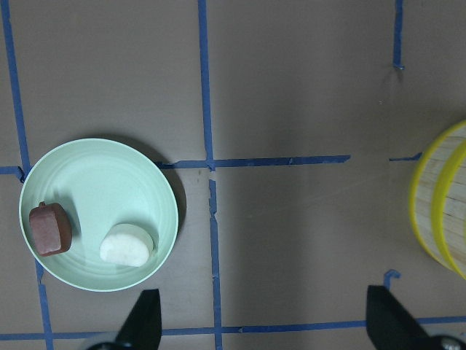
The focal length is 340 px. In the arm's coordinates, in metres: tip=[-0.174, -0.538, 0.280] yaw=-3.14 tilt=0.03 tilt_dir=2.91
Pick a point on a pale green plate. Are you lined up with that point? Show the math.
Pale green plate: pixel (105, 185)
Where the gripper would land: (239, 193)
Gap right in the picture ≈ -0.176 m
Gap up in the picture ≈ 0.015 m
Picture right, in the arm's axes = (cos(yaw), sin(yaw)) = (cos(-3.14), sin(-3.14)) = (-1.000, -0.002)
Picture up, in the arm's axes = (-sin(yaw), cos(yaw)) = (0.002, -1.000)
Move = gap right × picture right + gap up × picture up = -0.176 × (-1.000, -0.002) + 0.015 × (0.002, -1.000) = (0.176, -0.015) m
Target = tip + move = (-0.174, -0.538) + (0.176, -0.015) = (0.002, -0.553) m
Length of the move = √(0.176² + (-0.015)²) = 0.177 m
Lined up (within 0.02 m)? 0.177 ≥ 0.02, so no
